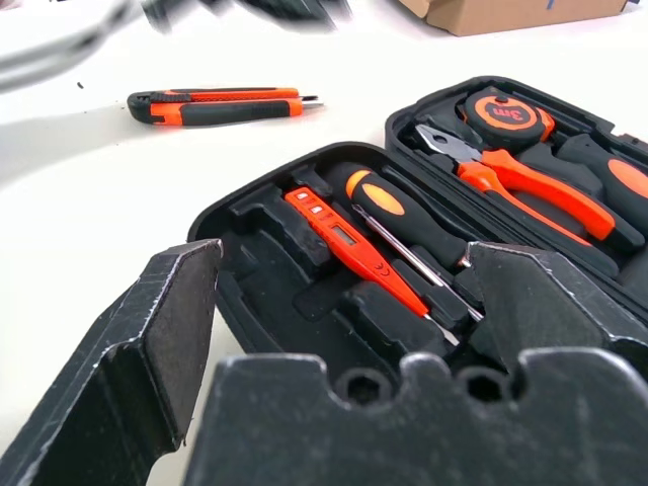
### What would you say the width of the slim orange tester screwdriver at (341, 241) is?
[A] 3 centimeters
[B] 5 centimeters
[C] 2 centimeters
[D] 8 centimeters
C

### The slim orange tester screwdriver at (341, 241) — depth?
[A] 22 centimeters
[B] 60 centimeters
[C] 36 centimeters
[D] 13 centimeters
A

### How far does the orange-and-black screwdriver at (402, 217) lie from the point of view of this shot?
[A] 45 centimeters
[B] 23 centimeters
B

